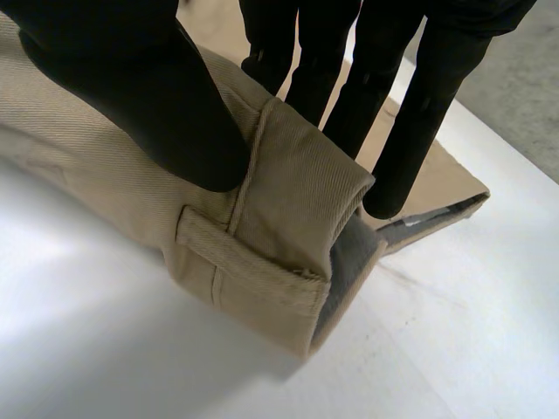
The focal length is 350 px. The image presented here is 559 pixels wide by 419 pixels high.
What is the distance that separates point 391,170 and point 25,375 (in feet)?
0.475

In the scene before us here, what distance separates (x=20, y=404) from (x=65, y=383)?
1.2 centimetres

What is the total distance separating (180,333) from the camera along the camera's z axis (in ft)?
0.456

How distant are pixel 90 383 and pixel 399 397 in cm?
13.2

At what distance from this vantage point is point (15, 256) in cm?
13.4

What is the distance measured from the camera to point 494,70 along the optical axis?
22.64 inches

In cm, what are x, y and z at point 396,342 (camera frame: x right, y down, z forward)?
(6.3, 7.1, 17.9)

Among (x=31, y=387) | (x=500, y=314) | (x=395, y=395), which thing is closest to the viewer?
(x=31, y=387)

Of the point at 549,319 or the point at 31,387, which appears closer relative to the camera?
the point at 31,387

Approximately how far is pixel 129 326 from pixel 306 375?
0.250 feet

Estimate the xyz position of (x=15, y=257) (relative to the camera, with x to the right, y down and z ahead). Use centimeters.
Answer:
(-10.2, 2.0, 13.4)

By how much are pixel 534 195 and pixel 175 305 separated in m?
0.483

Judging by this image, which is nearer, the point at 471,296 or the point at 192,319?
the point at 192,319

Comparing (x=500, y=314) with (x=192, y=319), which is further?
(x=500, y=314)

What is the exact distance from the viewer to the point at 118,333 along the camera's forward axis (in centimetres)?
13.1

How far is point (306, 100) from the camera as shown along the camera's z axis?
0.473 feet

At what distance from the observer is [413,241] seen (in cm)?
24.4

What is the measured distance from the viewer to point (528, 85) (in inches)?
21.56

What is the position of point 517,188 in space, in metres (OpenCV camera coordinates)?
(0.308, -0.024, 0.436)

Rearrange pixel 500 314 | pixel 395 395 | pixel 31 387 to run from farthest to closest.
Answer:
1. pixel 500 314
2. pixel 395 395
3. pixel 31 387

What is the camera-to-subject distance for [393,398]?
0.516 ft

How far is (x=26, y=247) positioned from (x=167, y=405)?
8.4 centimetres

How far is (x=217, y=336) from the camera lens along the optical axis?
144 millimetres
